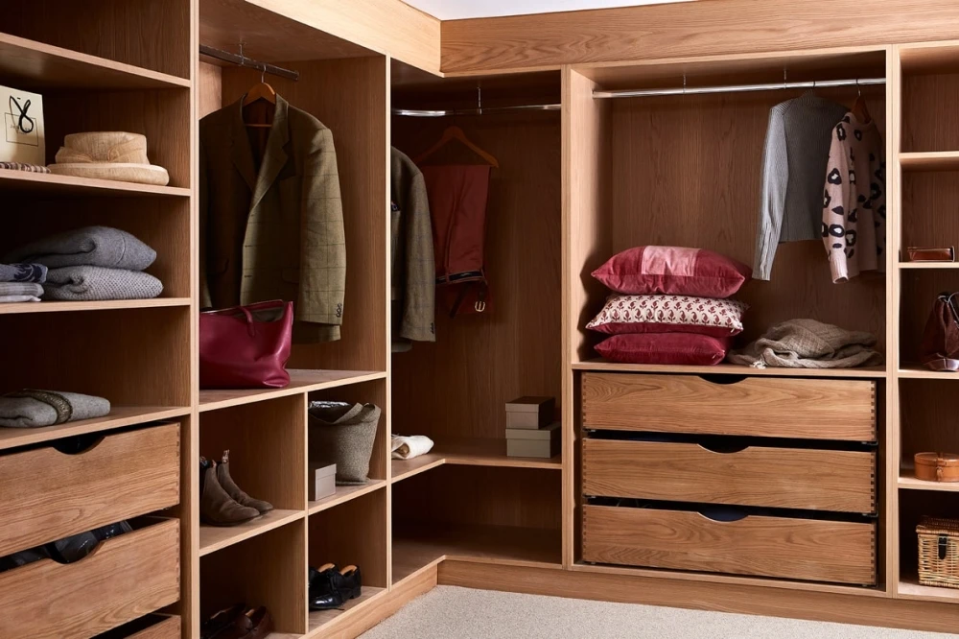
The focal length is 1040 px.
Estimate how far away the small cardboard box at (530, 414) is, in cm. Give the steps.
Edge pixels: (505, 412), (556, 412)
Physical size ≈ 18.0 cm
Size in the image = 556 − 505 = 51 px
Distance = focal length × physical size / size in the image = 1040 × 18.0 / 51 = 367.1 cm
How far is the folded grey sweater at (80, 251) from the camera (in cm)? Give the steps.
Edge pixels: (7, 255), (156, 259)
Physical size ≈ 30.7 cm
Size in the image = √((156 − 7)² + (259 − 255)²) = 149 px
Distance = focal length × physical size / size in the image = 1040 × 30.7 / 149 = 214.3 cm
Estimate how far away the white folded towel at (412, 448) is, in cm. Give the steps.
Edge pixels: (391, 443), (433, 444)
Physical size ≈ 14.9 cm
Size in the image = √((433 − 391)² + (444 − 443)²) = 42 px
Distance = focal length × physical size / size in the image = 1040 × 14.9 / 42 = 369.0 cm
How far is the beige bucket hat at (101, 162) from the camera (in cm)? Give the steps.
Edge pixels: (48, 165), (169, 178)
Physical size ≈ 26.1 cm
Size in the image = √((169 − 48)² + (178 − 165)²) = 122 px
Distance = focal length × physical size / size in the image = 1040 × 26.1 / 122 = 222.5 cm
